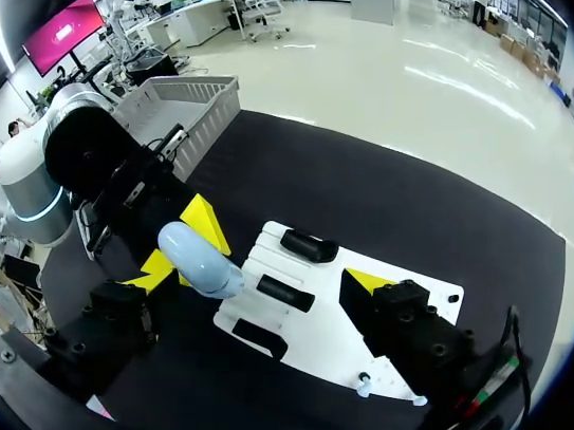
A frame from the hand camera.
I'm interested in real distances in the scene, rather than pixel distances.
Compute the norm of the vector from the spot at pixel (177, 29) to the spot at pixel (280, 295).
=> 157.5 inches
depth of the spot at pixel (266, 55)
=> 78.0 inches
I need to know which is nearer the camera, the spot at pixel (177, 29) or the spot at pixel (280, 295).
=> The spot at pixel (280, 295)
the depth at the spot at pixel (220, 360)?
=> 9.0 inches
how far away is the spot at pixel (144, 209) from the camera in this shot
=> 6.0 inches
